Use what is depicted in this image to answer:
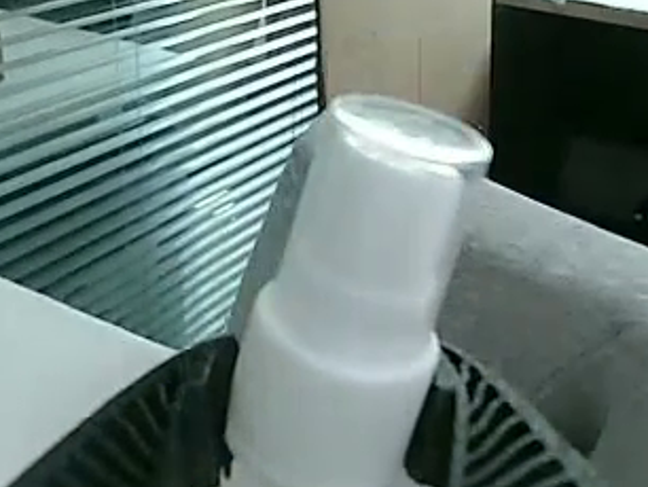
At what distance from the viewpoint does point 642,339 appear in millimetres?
410

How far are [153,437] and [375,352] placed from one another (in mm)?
30

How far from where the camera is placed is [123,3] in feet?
3.330

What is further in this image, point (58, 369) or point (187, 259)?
point (187, 259)

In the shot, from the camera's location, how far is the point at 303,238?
123 mm

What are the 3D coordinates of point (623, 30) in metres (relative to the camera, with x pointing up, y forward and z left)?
(0.347, 1.537, -0.488)

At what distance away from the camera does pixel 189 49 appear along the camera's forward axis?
112.7 centimetres

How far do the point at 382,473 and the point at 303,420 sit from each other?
1.5 centimetres

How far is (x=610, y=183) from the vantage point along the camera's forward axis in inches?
65.90

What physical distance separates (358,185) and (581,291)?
32.1 cm

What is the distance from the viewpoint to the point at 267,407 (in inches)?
5.03

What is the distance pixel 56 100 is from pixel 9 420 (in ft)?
1.700

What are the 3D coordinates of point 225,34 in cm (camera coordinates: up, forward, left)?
(25.5, 115.9, 12.0)

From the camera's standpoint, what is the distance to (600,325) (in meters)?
0.418

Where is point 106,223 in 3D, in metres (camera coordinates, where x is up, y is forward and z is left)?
(0.023, 1.083, 0.245)

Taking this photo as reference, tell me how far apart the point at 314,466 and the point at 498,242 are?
0.312m

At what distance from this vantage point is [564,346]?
43.4 cm

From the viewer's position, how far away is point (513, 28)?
1.629 m

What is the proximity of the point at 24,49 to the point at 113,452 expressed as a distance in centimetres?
88.1

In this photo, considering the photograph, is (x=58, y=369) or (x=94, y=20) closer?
(x=58, y=369)
